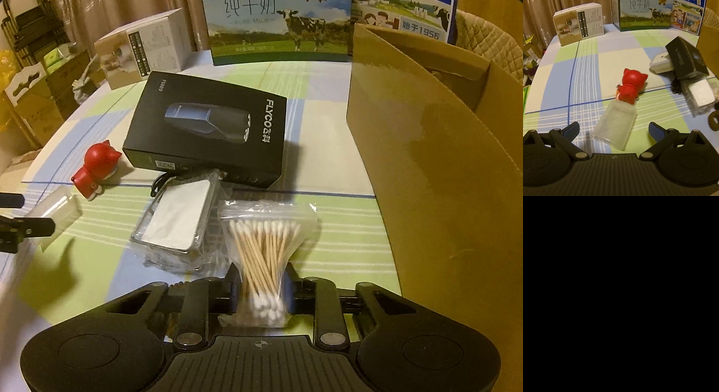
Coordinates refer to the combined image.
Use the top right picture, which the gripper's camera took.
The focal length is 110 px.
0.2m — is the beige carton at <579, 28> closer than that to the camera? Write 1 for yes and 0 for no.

0

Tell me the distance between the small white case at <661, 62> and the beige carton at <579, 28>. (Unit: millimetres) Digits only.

315

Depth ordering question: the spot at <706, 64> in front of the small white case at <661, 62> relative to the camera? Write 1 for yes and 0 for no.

0

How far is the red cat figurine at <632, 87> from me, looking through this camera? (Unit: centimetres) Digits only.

20.3

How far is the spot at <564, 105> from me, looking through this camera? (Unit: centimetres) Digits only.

21.5

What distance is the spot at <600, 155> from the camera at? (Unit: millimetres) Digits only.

60

